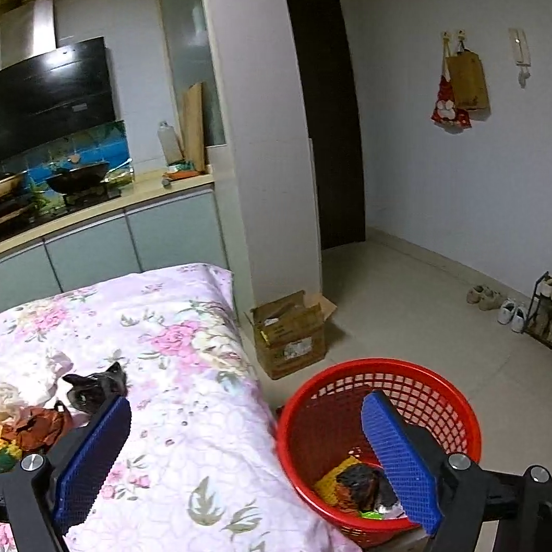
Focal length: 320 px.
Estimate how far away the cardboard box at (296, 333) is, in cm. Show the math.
Physical size ≈ 29.7 cm
Endpoints: (283, 297), (308, 364)
Size in pixels = √((308 - 283)² + (364 - 297)²) = 72 px
Depth = focal length · physical size / size in pixels = 320 · 29.7 / 72 = 132.0 cm
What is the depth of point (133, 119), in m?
1.461
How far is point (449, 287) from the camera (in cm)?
166.8
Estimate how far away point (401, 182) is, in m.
1.955
